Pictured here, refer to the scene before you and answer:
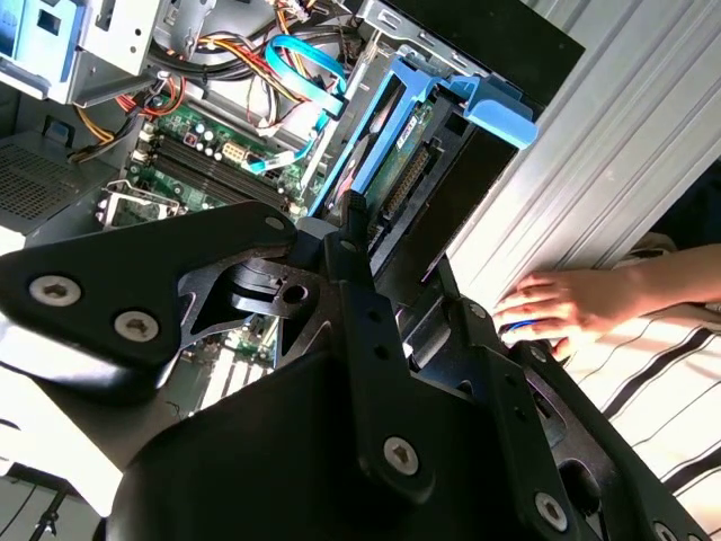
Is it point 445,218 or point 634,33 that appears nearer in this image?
point 445,218

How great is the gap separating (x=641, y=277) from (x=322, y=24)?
43.7 cm

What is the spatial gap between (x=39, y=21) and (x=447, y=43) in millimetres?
221

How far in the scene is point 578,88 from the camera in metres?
0.419

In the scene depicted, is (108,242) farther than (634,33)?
No

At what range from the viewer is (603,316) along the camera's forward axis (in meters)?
0.479

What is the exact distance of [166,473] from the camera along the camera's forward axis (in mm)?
55

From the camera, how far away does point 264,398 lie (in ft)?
0.234

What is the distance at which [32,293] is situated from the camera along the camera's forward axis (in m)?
0.064

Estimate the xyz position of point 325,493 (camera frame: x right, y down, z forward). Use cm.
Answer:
(-0.5, 3.1, 6.2)

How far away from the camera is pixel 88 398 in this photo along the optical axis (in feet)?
0.214

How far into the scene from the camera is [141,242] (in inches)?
3.30

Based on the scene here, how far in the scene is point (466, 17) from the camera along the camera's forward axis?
235 millimetres

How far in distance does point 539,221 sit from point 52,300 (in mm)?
488

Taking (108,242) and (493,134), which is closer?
(108,242)

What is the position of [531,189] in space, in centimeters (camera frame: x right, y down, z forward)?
(18.1, -8.3, 46.8)

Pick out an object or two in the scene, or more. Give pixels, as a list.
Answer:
- disk (365, 144)

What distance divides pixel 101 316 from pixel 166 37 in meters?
0.344
